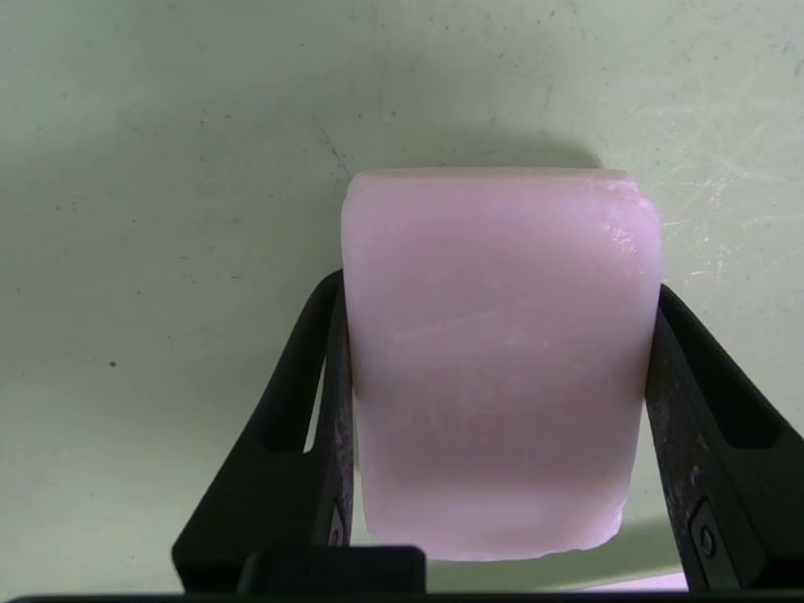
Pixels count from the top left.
Input: What's the white soap block at 503,258's width? Measure in meters.
Output: 0.059 m
Input: distance from camera to the white soap block at 503,258? Measure in meters.
Output: 0.099 m
